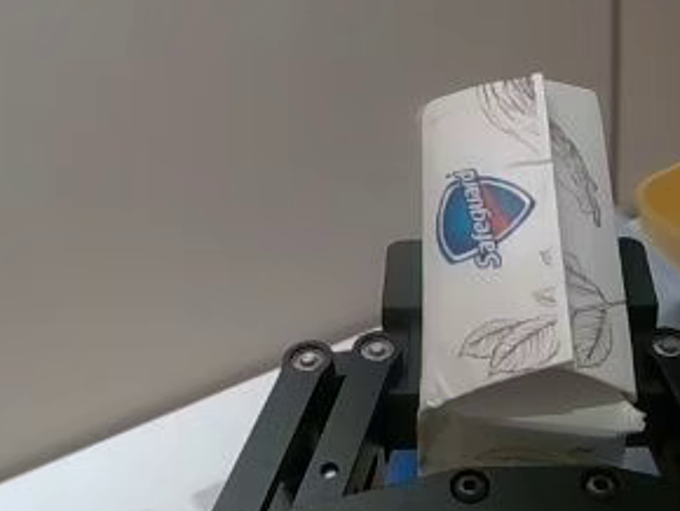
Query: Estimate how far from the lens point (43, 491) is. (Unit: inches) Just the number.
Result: 21.0
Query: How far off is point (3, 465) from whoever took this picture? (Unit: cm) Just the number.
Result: 52.6
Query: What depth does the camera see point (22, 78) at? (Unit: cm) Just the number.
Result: 41.9
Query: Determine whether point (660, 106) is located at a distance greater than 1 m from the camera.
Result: No.
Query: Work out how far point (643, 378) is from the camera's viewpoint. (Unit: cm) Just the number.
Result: 14.5
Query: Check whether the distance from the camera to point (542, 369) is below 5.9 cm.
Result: No.
